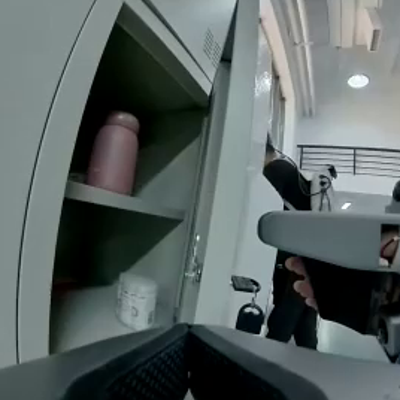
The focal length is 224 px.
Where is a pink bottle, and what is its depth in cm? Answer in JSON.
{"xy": [111, 152], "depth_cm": 33.2}
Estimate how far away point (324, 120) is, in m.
5.66
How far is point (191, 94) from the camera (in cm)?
38.3
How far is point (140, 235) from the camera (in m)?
0.49
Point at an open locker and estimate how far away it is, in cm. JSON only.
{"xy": [136, 229], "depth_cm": 49.2}
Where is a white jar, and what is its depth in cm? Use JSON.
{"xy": [136, 299], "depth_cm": 34.8}
